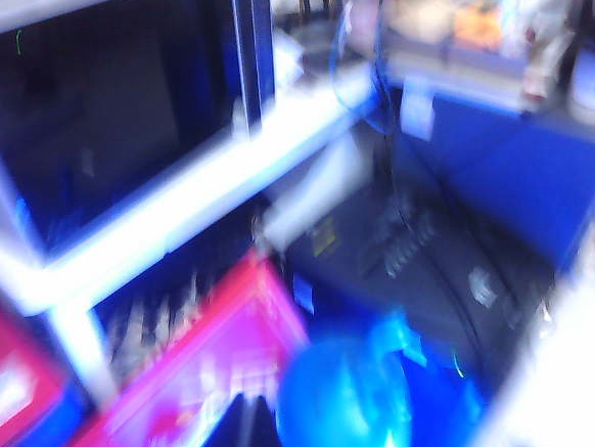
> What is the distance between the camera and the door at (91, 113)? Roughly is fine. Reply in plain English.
I'd say 0.57 meters.
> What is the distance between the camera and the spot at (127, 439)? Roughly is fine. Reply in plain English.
Approximately 0.65 meters.
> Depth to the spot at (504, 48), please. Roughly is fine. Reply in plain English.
Close to 0.87 meters.
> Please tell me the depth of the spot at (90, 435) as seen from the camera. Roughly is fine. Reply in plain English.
It's 0.62 meters away.
